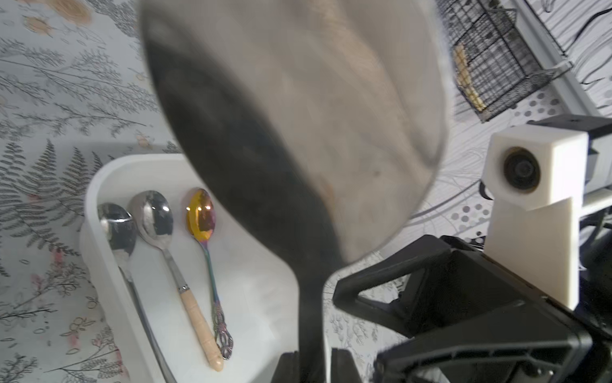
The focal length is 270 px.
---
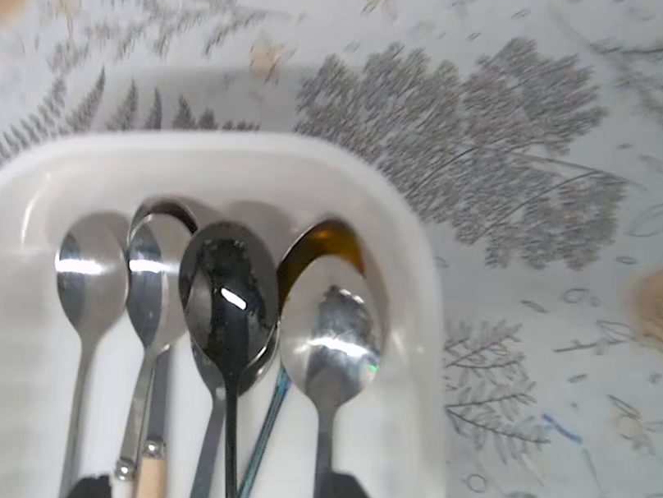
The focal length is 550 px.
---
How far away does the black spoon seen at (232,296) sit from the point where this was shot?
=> Approx. 8.0 inches.
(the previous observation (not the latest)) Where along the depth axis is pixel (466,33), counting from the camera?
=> Approx. 21.2 inches.
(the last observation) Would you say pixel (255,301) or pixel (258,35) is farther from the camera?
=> Pixel (258,35).
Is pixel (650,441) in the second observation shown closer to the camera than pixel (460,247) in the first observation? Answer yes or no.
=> No.
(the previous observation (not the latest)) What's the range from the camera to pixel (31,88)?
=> Approx. 9.7 inches.
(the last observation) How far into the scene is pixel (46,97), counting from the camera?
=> Approx. 9.5 inches.
